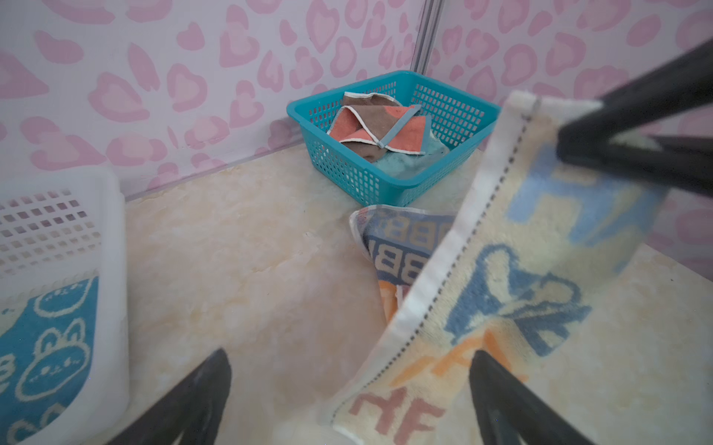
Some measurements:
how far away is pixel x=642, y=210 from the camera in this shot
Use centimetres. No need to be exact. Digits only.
10
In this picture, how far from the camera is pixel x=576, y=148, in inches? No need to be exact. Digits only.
4
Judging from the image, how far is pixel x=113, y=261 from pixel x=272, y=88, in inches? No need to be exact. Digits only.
15
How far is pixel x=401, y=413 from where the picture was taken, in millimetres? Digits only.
185
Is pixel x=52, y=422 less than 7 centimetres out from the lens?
nope
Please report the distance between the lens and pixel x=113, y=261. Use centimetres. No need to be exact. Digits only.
21
